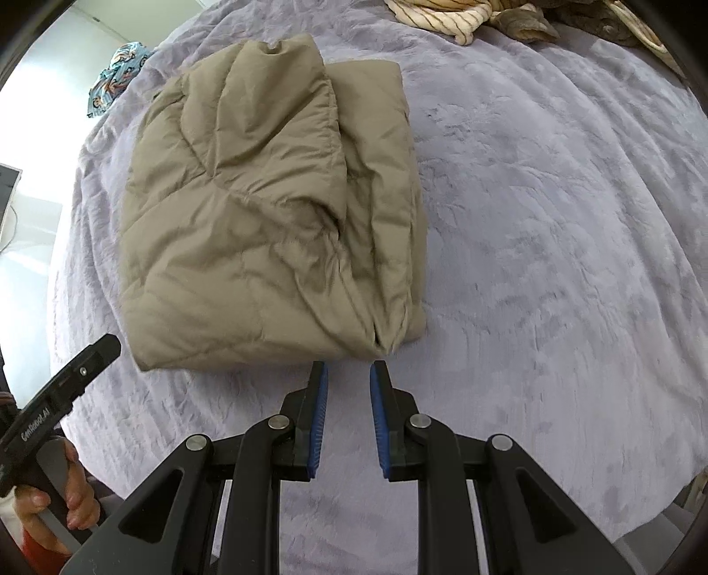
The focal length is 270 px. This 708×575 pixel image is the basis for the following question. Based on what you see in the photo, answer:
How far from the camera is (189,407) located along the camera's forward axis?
0.268m

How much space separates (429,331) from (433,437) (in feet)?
0.518

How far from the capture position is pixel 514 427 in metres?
0.187

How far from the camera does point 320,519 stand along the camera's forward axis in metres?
0.215

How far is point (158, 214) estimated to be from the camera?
0.567 ft

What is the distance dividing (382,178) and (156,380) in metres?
0.358

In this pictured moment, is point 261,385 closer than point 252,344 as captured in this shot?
No

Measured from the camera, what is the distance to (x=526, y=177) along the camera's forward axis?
0.680ft

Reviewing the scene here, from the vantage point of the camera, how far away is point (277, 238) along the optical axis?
16.2 cm

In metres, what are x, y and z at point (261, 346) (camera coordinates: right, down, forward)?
(-0.053, 0.027, 0.160)

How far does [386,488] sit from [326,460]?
0.206ft

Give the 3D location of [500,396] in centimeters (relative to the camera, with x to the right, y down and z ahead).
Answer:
(12.9, 8.0, 19.5)

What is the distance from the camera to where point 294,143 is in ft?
0.513

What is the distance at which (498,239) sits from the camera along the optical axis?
21.2 cm

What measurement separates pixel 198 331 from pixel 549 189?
33.4 centimetres

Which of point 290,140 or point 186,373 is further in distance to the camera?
point 186,373

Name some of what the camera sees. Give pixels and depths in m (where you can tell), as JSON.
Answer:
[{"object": "khaki quilted jacket", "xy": [265, 220], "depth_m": 0.160}, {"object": "blue patterned cloth", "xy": [115, 71]}, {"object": "lilac plush blanket", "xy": [552, 220], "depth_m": 0.199}, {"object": "crumpled beige striped garment", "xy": [442, 17]}]
